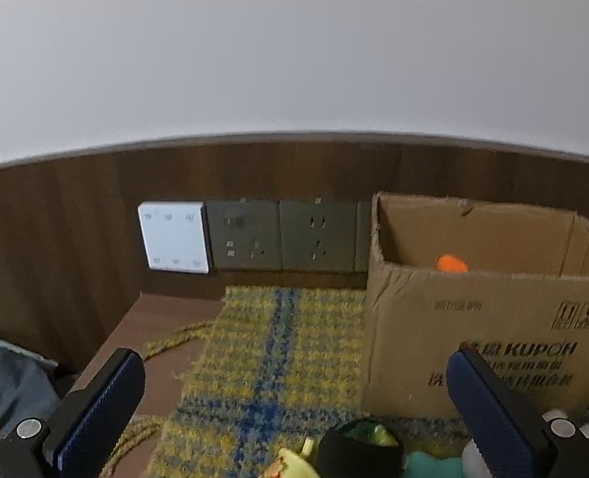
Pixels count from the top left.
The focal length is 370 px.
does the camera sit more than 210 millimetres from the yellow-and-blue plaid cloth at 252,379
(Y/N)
Y

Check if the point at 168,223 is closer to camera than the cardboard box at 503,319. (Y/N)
N

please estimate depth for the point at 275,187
about 396 millimetres

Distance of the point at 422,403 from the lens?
about 267 millimetres

